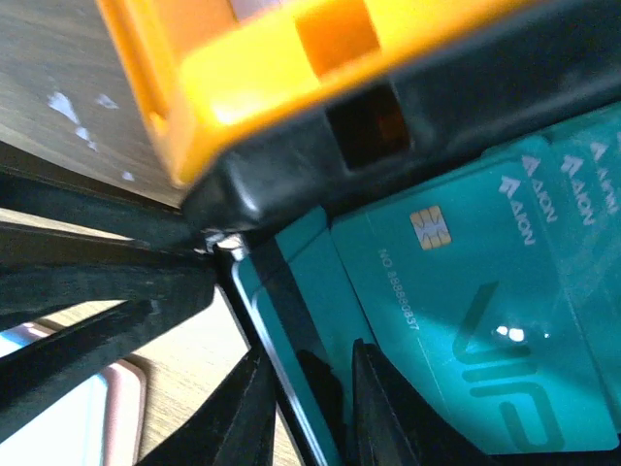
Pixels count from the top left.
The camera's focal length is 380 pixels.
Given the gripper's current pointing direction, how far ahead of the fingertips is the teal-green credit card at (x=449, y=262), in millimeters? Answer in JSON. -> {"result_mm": 18}
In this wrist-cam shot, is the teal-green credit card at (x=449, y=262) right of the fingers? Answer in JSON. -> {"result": true}
